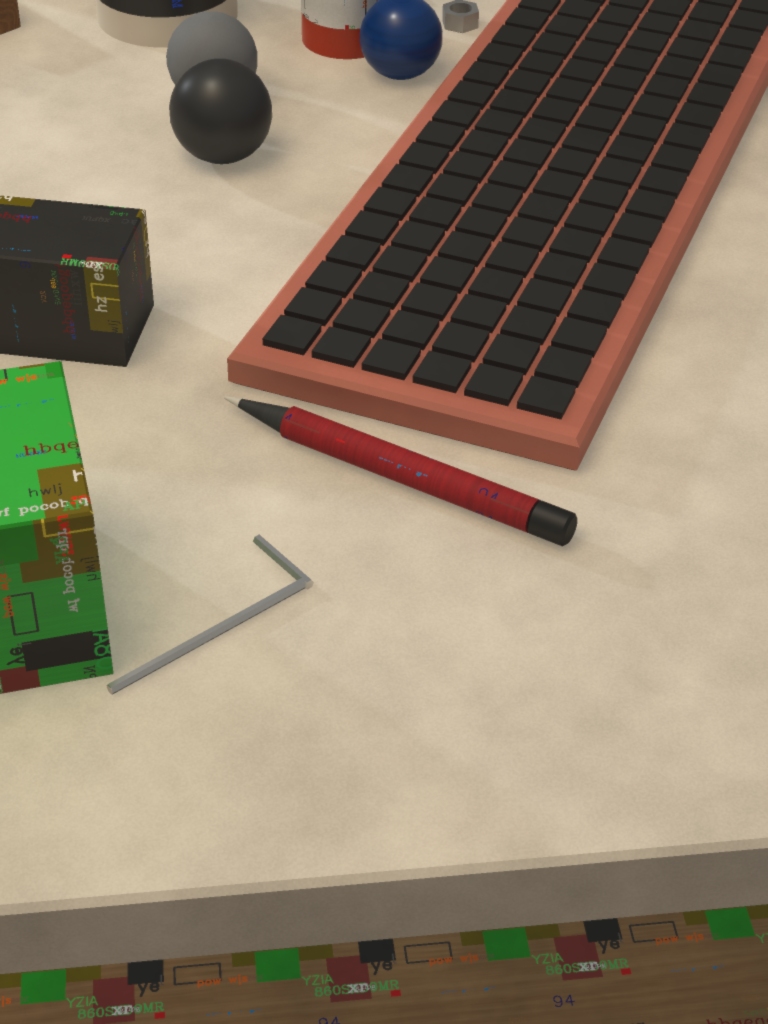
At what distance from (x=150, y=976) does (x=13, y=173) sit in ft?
3.121

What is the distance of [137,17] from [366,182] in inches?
7.00

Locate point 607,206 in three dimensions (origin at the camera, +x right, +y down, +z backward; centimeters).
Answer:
(8.8, -12.0, -71.1)

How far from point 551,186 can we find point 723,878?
12.50 inches

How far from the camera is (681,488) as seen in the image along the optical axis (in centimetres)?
60.8

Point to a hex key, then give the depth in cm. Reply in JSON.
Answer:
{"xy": [225, 624], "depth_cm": 55.3}

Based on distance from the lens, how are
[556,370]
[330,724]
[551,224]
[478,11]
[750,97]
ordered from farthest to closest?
[478,11] > [750,97] > [551,224] > [556,370] > [330,724]

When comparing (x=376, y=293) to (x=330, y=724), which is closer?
(x=330, y=724)

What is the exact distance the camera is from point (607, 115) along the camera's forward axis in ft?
2.504

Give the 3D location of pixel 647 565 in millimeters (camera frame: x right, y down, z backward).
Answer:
(84, 17, -580)

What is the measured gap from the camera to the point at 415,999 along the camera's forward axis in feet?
5.006

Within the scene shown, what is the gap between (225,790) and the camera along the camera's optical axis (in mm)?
508

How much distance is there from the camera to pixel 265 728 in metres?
0.526

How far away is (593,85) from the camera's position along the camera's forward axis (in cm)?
78.7

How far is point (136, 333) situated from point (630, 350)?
0.590ft

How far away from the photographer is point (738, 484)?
2.002 feet

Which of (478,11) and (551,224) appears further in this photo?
(478,11)

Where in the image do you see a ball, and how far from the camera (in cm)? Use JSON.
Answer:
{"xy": [220, 111], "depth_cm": 73.2}

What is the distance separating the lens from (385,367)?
2.063ft
